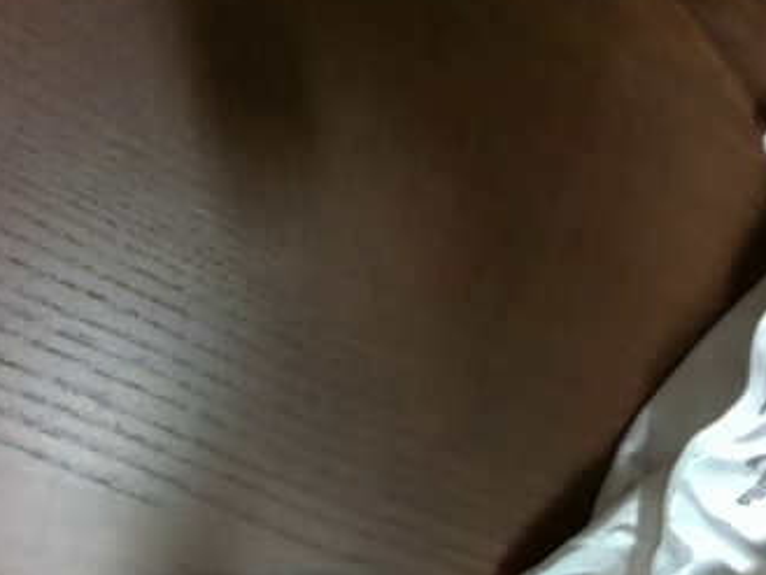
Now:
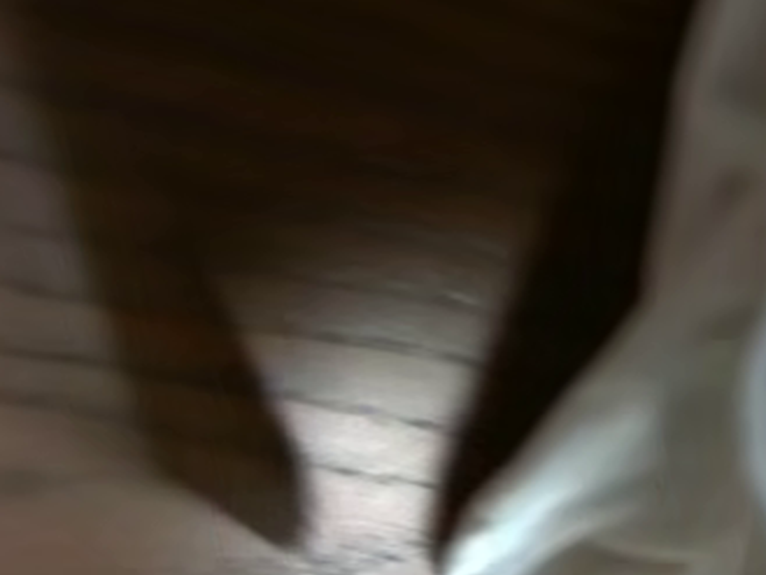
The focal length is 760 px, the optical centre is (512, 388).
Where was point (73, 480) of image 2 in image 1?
out of view
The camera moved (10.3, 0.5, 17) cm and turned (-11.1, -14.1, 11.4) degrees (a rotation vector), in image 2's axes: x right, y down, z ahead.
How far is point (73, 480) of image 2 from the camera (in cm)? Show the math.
Match in image 1: out of view, so can't triangulate
Depth by eye ≈ 9.6 cm
